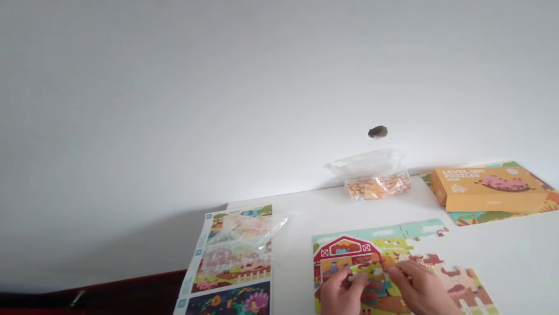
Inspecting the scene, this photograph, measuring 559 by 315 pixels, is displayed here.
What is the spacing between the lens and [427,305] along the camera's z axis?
0.602 feet

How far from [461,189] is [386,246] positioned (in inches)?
9.78

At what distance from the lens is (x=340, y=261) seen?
0.360 m

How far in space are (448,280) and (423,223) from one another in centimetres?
15.2

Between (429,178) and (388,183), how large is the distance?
14.5cm

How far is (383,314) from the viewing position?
0.251 m

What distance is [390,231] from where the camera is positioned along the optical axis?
372 millimetres

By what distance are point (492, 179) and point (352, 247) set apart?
0.397 meters

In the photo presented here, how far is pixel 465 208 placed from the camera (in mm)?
336

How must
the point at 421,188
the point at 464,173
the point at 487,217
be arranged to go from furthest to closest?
the point at 421,188 > the point at 464,173 > the point at 487,217

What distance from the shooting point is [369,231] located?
1.291 ft

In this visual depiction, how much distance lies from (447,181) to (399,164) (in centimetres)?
12.9

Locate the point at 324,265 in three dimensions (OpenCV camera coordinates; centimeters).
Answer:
(8.2, 29.0, 36.5)

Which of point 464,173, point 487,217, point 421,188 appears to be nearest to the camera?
point 487,217

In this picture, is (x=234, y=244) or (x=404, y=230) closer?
(x=404, y=230)

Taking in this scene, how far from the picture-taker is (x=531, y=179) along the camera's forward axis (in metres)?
0.298

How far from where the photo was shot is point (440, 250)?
0.295 m

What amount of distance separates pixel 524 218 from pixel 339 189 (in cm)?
45.8

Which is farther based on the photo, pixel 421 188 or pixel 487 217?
pixel 421 188

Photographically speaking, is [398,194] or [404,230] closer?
[404,230]

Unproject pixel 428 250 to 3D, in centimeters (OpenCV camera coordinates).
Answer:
(29.1, 25.1, 30.6)

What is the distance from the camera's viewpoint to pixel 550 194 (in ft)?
0.957

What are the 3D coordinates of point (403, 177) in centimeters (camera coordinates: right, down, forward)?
(31.0, 6.2, 44.3)
